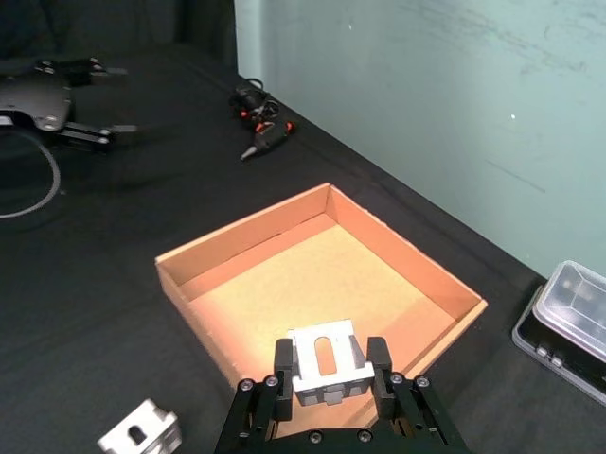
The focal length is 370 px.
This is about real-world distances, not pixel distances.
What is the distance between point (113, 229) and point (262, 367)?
0.21 metres

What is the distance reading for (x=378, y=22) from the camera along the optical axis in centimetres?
74.7

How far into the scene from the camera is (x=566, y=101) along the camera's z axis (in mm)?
549

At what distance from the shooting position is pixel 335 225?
420 mm

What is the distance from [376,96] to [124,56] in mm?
514

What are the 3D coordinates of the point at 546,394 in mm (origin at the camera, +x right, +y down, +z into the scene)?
(201, 138, 304)

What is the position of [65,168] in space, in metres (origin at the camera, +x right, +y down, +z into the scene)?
(-0.281, -0.070, 0.439)

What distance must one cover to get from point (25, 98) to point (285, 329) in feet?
0.97

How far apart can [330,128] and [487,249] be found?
24.92 inches

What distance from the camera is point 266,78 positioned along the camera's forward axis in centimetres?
111.0

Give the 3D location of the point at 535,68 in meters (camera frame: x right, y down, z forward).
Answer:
(0.356, -0.244, 0.564)

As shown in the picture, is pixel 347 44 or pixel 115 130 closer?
pixel 115 130

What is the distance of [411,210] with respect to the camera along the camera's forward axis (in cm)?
45.8

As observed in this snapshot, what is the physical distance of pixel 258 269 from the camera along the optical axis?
0.36 meters

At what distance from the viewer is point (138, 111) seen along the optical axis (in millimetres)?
559

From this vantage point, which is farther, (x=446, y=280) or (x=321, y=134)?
(x=321, y=134)

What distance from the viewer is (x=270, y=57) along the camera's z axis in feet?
3.48

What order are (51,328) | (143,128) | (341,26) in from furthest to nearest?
1. (341,26)
2. (143,128)
3. (51,328)

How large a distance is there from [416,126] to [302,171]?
384 millimetres

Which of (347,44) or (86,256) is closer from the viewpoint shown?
(86,256)

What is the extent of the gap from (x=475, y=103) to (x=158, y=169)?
54.1 cm

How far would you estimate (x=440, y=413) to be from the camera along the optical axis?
0.12 metres

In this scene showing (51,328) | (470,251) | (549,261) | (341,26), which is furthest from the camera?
(341,26)
